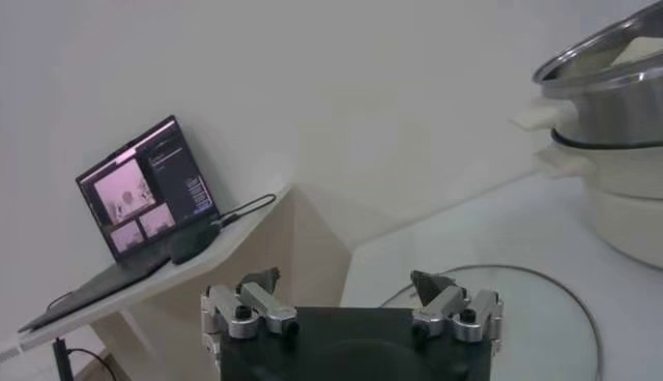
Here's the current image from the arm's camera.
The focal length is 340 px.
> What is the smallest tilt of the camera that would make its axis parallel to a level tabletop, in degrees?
13
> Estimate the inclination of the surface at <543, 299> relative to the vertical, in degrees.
89
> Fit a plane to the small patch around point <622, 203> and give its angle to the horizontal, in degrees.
84
